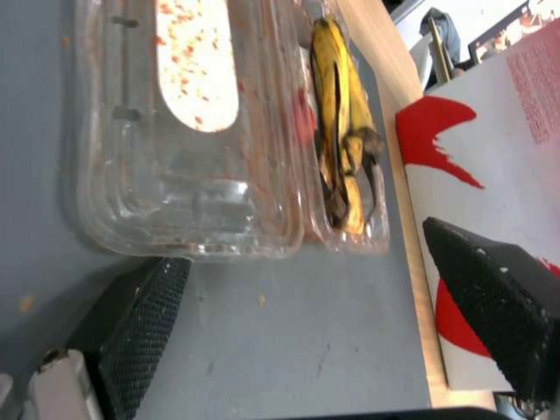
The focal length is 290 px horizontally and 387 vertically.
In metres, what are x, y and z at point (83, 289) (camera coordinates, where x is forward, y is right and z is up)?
(0.089, -0.063, -0.018)

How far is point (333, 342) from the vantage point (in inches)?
7.15

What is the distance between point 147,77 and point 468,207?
35.5 cm

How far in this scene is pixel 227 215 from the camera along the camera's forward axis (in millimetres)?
140

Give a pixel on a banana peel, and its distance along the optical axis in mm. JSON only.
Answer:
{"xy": [341, 122], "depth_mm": 217}

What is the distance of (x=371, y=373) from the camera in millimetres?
207

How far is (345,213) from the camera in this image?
201mm

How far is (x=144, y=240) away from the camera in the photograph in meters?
0.108

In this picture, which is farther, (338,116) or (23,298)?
(338,116)

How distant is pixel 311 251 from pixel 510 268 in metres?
0.116

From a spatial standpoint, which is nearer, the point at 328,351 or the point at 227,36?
the point at 227,36

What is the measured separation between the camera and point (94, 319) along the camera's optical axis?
73 mm

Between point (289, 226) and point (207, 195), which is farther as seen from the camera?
point (289, 226)

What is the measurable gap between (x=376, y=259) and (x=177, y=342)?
0.200 meters

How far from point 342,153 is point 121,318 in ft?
0.568

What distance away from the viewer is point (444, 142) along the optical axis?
1.206ft

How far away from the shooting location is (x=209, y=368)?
11.5cm

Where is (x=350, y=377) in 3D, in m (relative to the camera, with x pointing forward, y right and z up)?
(0.186, 0.046, -0.082)
